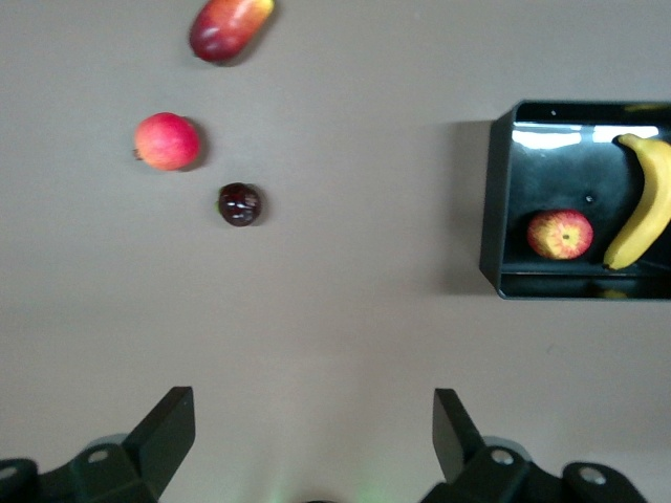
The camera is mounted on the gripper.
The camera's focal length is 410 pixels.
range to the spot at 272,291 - 62 cm.
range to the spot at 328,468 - 68 cm.
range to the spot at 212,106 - 57 cm.
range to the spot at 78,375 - 66 cm.
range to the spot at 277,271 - 62 cm.
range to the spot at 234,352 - 64 cm.
